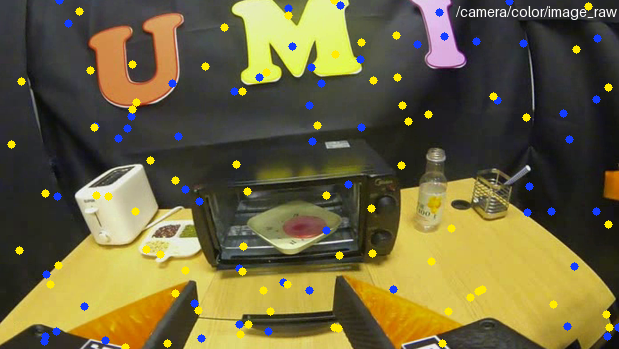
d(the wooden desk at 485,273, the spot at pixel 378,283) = 19.3 centimetres
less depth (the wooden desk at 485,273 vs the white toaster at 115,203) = the wooden desk
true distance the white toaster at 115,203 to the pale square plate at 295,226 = 38.3 centimetres
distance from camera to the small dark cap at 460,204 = 61.9 centimetres
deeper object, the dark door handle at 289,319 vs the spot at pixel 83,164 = the spot at pixel 83,164
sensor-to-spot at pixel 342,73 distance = 74.0 centimetres
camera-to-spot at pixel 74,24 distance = 50.9 centimetres
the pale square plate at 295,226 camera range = 50.3 centimetres
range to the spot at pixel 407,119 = 78.6 centimetres
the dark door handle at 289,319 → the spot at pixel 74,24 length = 99.1 centimetres
